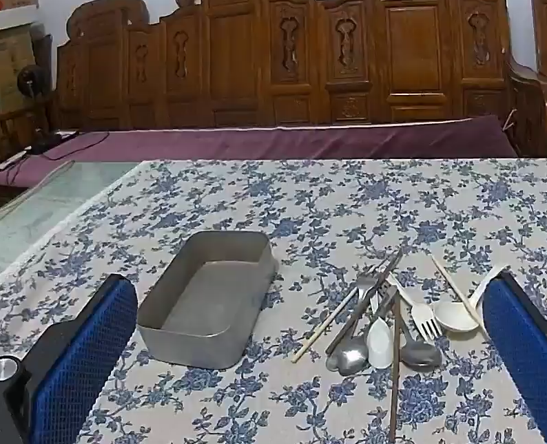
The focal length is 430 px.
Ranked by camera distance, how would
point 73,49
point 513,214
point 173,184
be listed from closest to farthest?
point 513,214, point 173,184, point 73,49

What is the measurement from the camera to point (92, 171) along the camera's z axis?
3.531 feet

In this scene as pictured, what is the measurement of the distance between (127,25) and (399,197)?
1.599m

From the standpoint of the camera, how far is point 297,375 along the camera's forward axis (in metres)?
0.433

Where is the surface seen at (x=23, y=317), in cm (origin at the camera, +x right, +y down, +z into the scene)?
(-38.0, 15.7, 55.7)

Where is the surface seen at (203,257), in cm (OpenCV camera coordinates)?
(-10.5, 5.5, 63.3)

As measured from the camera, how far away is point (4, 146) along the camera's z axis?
1.721 m

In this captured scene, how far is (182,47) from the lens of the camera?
1664mm

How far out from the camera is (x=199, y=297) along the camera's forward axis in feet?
1.871

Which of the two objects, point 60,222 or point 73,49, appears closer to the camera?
point 60,222

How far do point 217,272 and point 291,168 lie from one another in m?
0.376

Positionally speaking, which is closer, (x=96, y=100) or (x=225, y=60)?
(x=225, y=60)

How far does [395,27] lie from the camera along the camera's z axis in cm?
134.9

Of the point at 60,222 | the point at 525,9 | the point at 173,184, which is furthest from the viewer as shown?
the point at 525,9

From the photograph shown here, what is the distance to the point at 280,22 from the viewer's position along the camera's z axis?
149.0 cm

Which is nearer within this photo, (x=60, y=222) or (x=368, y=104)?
(x=60, y=222)

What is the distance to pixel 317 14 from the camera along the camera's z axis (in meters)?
1.433

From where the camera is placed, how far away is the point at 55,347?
87mm

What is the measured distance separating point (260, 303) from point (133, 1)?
67.52 inches

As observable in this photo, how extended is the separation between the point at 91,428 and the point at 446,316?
408mm

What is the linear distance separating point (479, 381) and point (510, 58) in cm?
123.9

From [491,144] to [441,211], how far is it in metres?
0.616

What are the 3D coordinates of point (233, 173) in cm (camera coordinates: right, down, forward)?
(-8.8, -10.7, 93.6)
